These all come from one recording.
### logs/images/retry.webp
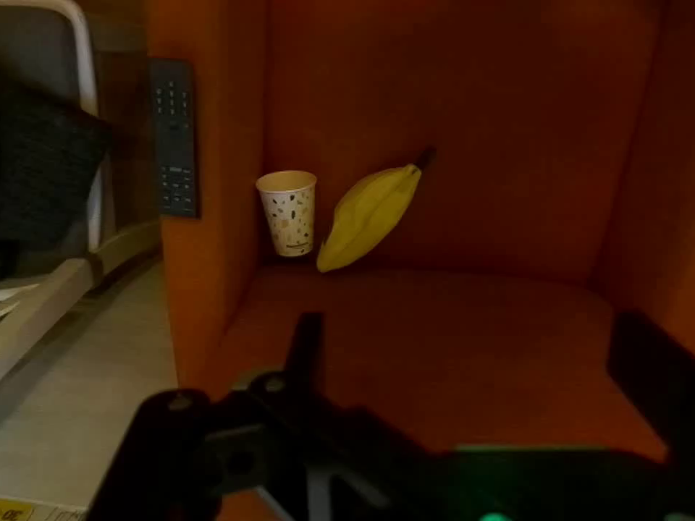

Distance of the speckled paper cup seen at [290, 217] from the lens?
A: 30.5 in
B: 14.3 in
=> A
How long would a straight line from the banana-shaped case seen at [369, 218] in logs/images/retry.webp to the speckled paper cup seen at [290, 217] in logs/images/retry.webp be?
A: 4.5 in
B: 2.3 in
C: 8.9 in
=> A
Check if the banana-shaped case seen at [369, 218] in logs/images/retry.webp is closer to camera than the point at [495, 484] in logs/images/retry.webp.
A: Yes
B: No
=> B
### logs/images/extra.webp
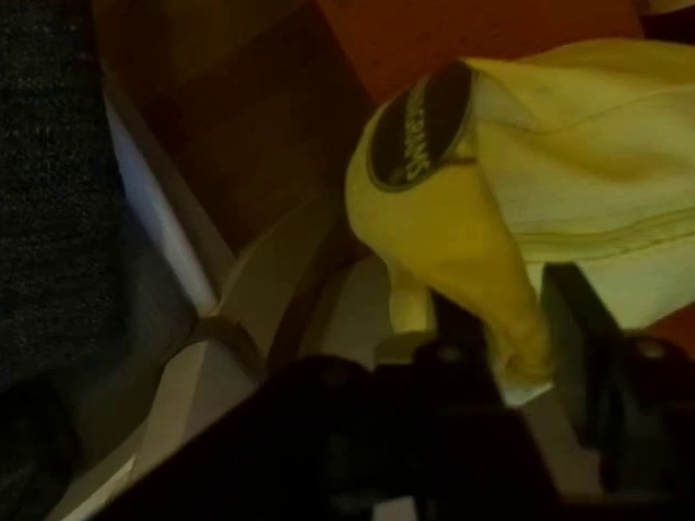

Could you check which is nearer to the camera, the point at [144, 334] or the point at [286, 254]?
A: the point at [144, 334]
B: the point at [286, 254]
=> A
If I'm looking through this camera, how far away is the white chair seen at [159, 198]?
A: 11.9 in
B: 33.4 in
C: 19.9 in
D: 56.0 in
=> C
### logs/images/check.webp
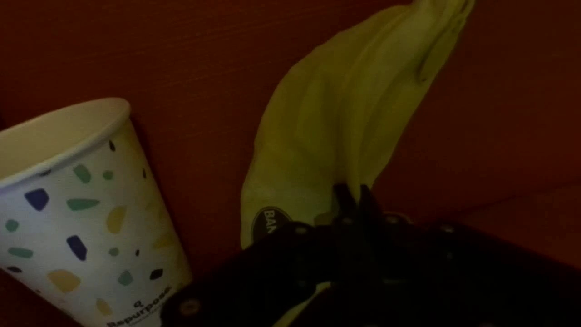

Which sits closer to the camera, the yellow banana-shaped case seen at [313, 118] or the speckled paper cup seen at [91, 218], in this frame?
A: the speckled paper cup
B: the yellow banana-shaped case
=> A
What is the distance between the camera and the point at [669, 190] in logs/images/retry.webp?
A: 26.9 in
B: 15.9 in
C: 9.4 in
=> A
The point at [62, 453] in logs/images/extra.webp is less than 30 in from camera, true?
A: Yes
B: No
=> A
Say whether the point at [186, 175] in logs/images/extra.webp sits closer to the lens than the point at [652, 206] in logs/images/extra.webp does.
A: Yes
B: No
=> B
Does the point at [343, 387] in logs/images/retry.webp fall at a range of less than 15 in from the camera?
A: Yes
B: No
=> B
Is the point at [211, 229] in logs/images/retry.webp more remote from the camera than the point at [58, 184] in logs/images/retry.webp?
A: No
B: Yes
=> A
